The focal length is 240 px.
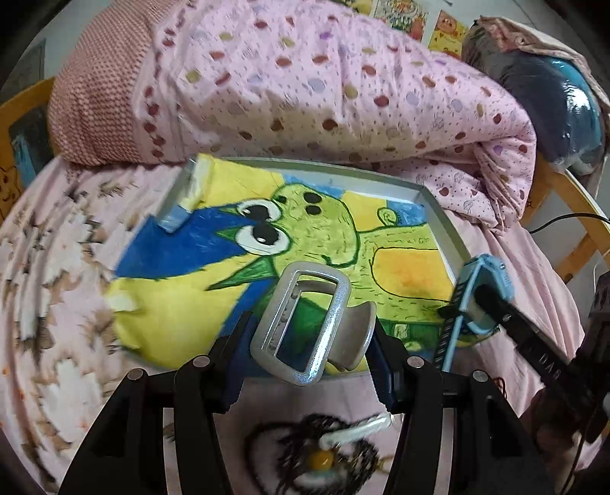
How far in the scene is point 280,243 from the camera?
24.1 cm

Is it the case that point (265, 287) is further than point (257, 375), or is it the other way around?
point (265, 287)

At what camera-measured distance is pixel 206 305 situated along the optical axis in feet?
0.602

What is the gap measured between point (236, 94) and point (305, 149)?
4.81 inches

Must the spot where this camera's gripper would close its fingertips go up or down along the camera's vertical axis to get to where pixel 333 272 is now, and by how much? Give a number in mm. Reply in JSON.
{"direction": "up", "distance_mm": 27}

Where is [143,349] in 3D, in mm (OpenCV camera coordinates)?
(-114, 65, 126)

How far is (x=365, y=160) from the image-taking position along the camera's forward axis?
0.322 meters

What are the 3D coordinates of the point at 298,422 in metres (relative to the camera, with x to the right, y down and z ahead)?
(-0.006, 0.120, 0.139)

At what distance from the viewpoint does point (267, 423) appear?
13.5cm

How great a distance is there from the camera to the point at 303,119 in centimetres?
23.9

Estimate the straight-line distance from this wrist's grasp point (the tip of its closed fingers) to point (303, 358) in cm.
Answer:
6.0

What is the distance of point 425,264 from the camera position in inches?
10.44

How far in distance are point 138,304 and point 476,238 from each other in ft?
1.514

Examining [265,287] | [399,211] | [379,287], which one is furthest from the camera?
[399,211]

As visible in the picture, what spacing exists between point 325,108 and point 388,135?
89 mm

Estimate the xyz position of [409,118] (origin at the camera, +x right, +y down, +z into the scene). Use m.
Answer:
(0.129, -0.173, 0.235)

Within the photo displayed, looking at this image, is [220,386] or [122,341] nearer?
[220,386]

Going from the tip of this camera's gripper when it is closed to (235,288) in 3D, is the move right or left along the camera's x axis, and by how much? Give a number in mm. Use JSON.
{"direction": "left", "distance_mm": 62}

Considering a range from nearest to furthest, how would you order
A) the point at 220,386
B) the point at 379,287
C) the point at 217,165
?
the point at 220,386 < the point at 379,287 < the point at 217,165

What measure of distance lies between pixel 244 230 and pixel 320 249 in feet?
0.275

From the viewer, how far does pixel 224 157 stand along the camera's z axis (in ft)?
0.877

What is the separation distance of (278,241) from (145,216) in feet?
0.534

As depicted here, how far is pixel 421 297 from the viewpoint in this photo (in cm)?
23.0

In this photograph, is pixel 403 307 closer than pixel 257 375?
No

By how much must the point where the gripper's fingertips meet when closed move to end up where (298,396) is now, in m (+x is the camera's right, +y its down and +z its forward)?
(-0.005, 0.070, 0.023)

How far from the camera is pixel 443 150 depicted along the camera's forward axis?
34.0 centimetres

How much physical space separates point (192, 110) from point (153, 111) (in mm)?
53
